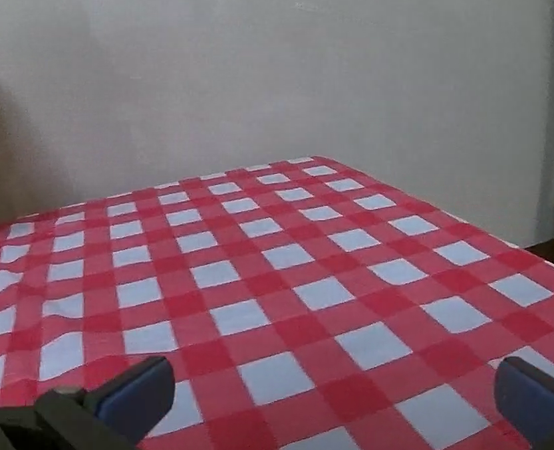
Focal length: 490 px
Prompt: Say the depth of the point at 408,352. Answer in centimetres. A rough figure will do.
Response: 24 centimetres

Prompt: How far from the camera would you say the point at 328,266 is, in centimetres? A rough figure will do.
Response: 34 centimetres

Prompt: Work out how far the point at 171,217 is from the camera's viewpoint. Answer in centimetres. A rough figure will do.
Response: 46 centimetres

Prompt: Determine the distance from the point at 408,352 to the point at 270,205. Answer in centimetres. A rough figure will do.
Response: 25 centimetres

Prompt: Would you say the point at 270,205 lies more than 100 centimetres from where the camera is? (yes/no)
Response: no

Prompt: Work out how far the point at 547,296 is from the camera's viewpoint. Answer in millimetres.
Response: 269 millimetres

